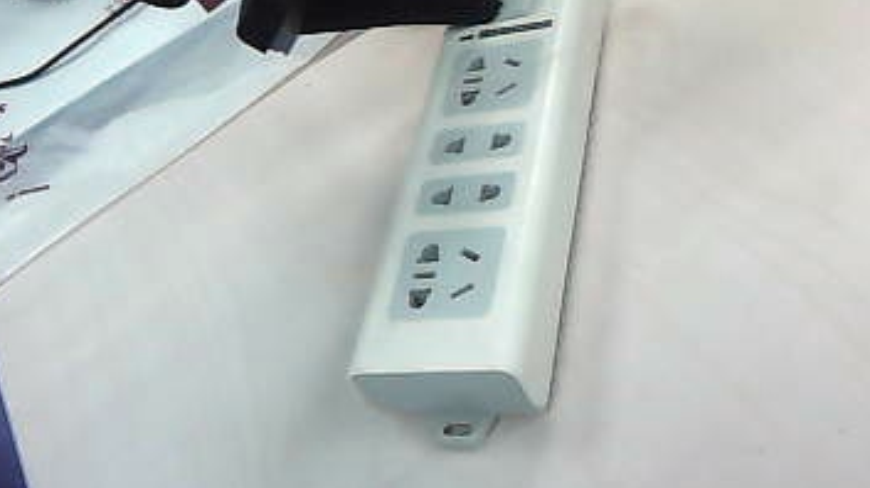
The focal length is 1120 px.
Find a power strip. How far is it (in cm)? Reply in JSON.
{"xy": [457, 343], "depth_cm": 33.3}
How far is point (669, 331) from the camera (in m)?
0.35
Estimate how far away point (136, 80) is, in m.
0.53
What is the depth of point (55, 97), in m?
0.54
